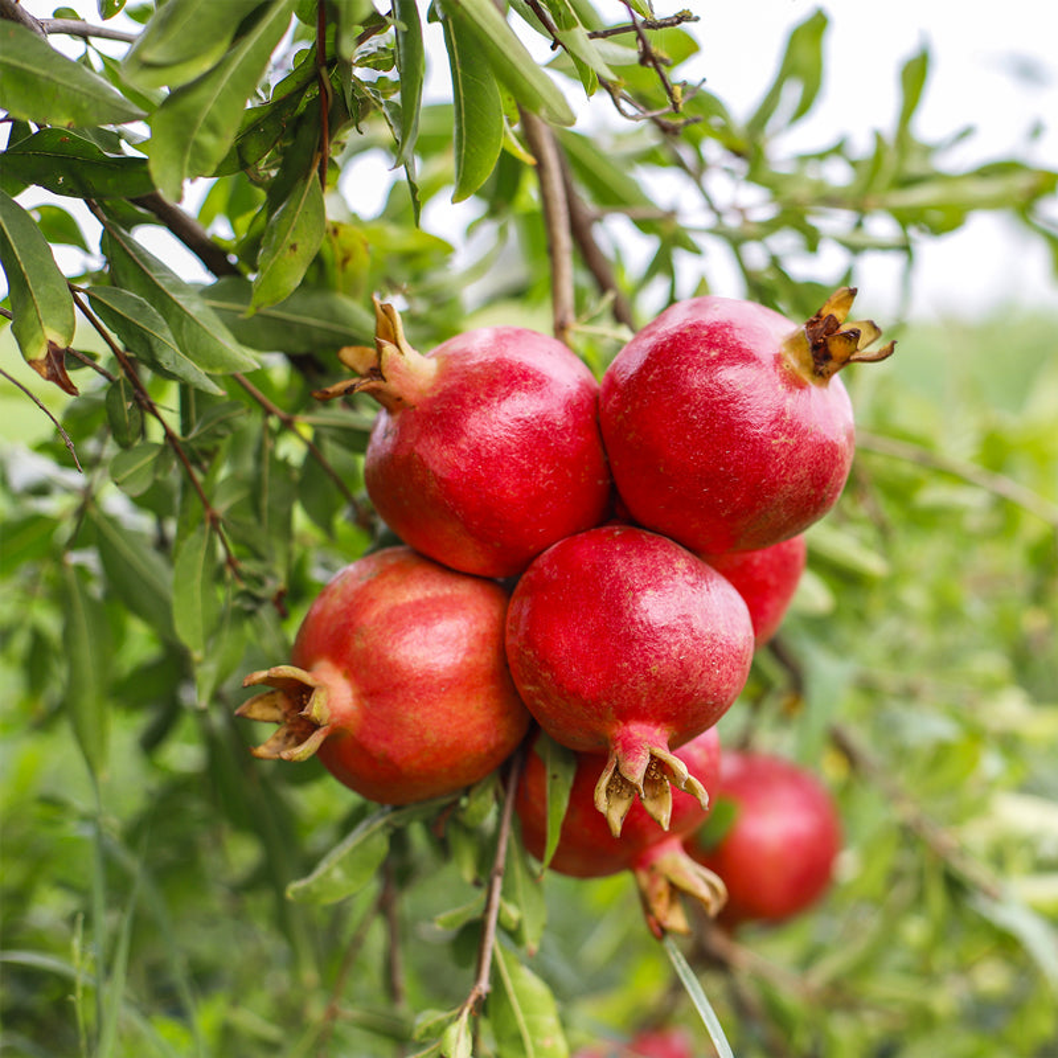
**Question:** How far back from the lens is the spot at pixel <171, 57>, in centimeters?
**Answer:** 39.7

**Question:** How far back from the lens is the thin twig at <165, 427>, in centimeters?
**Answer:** 52.3

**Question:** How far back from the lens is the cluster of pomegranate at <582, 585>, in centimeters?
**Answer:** 48.2

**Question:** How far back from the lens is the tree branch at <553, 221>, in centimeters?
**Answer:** 60.9

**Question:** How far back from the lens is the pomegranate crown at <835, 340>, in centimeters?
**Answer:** 48.1

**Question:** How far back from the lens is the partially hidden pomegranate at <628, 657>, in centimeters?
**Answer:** 46.9

